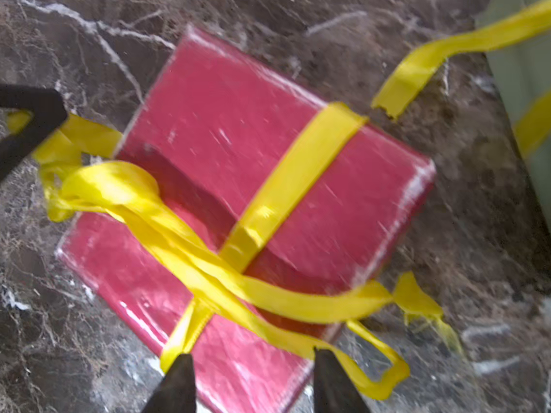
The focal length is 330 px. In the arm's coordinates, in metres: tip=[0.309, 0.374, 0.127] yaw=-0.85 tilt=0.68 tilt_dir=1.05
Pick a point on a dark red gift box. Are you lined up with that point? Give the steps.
Dark red gift box: at (222, 116)
Going straight down, the gripper lands at: (275, 340)
Gap right in the image ≈ -0.026 m
Gap up in the image ≈ 0.088 m
Image right, in the arm's axes = (cos(yaw), sin(yaw)) = (cos(-0.85), sin(-0.85)) = (0.660, -0.751)
Image up, in the arm's axes = (-sin(yaw), cos(yaw)) = (0.751, 0.660)
Move = gap right × image right + gap up × image up = -0.026 × (0.660, -0.751) + 0.088 × (0.751, 0.660) = (0.049, 0.078) m
Goal = tip + move = (0.309, 0.374) + (0.049, 0.078) = (0.358, 0.452) m
Length of the move = √(0.049² + 0.078²) = 0.092 m
Lined up (within 0.02 m)? 0.092 ≥ 0.02, so no
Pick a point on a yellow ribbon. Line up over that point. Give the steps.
Yellow ribbon: at (115, 189)
Going straight down, the gripper lands at: (275, 340)
Gap right in the image ≈ -0.067 m
Gap up in the image ≈ 0.055 m
Image right, in the arm's axes = (cos(yaw), sin(yaw)) = (cos(-0.85), sin(-0.85)) = (0.660, -0.751)
Image up, in the arm's axes = (-sin(yaw), cos(yaw)) = (0.751, 0.660)
Move = gap right × image right + gap up × image up = -0.067 × (0.660, -0.751) + 0.055 × (0.751, 0.660) = (-0.003, 0.087) m
Goal = tip + move = (0.309, 0.374) + (-0.003, 0.087) = (0.306, 0.461) m
Length of the move = √((-0.003)² + 0.087²) = 0.087 m
Lined up already (within 0.02 m)? 0.087 ≥ 0.02, so no
